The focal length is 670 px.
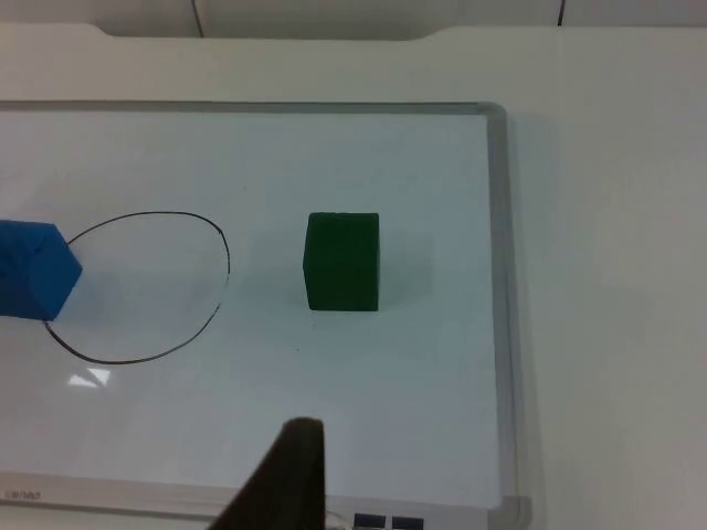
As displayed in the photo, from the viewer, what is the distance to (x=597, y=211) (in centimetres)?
51.6

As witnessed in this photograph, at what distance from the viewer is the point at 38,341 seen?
474mm

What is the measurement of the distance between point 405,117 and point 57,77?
0.367m

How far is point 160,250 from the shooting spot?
520 mm

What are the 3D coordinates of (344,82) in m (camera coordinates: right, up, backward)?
(-0.008, 0.196, -0.653)

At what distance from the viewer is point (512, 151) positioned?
0.568m

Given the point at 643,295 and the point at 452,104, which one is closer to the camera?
the point at 643,295

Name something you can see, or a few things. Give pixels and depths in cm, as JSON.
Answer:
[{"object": "green cube", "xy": [344, 262], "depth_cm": 42.8}, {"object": "blue cube", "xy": [33, 271], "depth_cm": 45.1}]

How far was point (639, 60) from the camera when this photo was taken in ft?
2.088

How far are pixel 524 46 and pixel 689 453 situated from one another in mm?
432

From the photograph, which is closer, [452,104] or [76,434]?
[76,434]

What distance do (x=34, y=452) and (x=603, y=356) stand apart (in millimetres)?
362

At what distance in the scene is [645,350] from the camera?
1.428 ft

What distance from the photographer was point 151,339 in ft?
1.528

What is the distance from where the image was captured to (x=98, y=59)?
71.4 cm

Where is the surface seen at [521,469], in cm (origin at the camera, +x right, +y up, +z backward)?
(9.7, -10.7, -38.8)

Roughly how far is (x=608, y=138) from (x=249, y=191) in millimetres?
303
